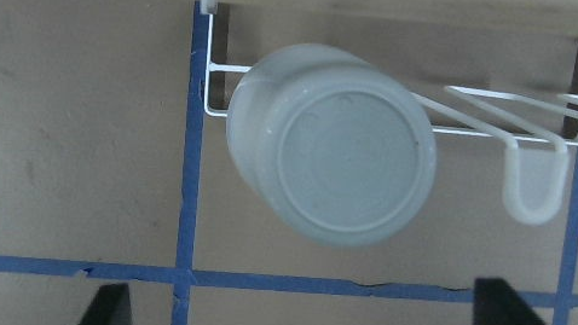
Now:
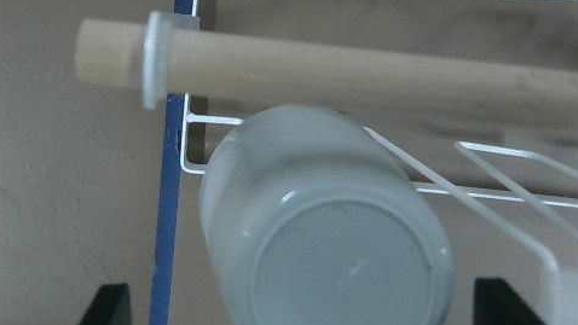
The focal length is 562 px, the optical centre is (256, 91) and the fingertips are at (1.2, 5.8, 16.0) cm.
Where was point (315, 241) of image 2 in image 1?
[328, 123]
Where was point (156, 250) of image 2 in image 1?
[183, 187]
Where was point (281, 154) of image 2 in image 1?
[298, 66]
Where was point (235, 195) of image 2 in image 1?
[262, 98]
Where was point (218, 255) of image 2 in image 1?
[248, 147]
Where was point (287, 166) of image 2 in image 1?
[303, 72]
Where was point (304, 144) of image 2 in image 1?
[317, 57]
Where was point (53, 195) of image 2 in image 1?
[92, 138]
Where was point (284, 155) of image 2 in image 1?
[301, 66]
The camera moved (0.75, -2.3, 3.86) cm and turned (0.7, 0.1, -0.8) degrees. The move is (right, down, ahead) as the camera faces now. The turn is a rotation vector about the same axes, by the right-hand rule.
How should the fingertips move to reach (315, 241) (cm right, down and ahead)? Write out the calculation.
Same point in image 1: (328, 123)
Lens distortion: small
Without the rotation = (328, 123) rotated by (-0.7, -0.1, 0.8) degrees = (327, 131)
Disparity in y = 131 - 241 = -110 px
Pixels from centre = 131 - 91 = 40 px
Depth = (focal length * move down - pixels from centre * move ahead) / disparity = (562 * (-2.3) - 40 * 3.86) / (-110) = (-1292.6 - 154.4) / (-110) = -1447 / (-110) = 13.2 cm
Right of the camera = (x - centre x) * depth / focal length = (315 - 256) * 13.2 / 562 = 1.4 cm
Down from the camera = (y - centre y) * depth / focal length = (241 - 91) * 13.2 / 562 = 3.5 cm
Offset = (right, down, depth) - fingertips = (1.4, 3.5, 13.2) - (1.2, 5.8, 16.0) = (0.2, -2.3, -2.8) cm
Between the fingers? no
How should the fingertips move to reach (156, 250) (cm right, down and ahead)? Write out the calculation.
Same point in image 1: (183, 187)
Lens distortion: small
Without the rotation = (183, 187) rotated by (-0.7, -0.1, 0.8) degrees = (180, 193)
Disparity in y = 193 - 250 = -57 px
Pixels from centre = 193 - 91 = 102 px
Depth = (focal length * move down - pixels from centre * move ahead) / disparity = (562 * (-2.3) - 102 * 3.86) / (-57) = (-1292.6 - 393.72) / (-57) = -1686.32 / (-57) = 29.6 cm
Right of the camera = (x - centre x) * depth / focal length = (156 - 256) * 29.6 / 562 = -5.3 cm
Down from the camera = (y - centre y) * depth / focal length = (250 - 91) * 29.6 / 562 = 8.4 cm
Offset = (right, down, depth) - fingertips = (-5.3, 8.4, 29.6) - (1.2, 5.8, 16.0) = (-6.5, 2.6, 13.6) cm
Between the fingers? no
